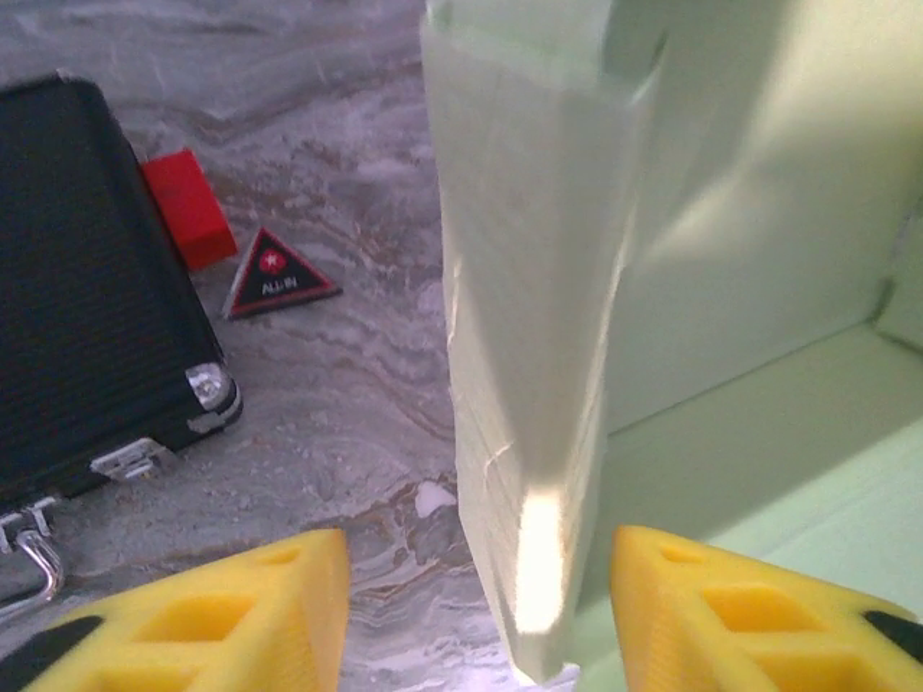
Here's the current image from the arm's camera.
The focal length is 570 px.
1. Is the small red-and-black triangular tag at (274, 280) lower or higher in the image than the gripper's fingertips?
higher
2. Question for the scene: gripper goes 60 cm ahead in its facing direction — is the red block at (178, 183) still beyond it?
no
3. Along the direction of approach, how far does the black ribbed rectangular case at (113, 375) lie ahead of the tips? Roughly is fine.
14 cm
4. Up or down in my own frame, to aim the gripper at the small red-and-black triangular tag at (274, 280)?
down
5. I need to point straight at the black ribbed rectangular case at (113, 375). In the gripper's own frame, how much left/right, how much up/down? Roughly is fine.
15 cm left and 4 cm down
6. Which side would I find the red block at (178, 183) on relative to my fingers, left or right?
left
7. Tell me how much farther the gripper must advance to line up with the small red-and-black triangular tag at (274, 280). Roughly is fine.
25 cm
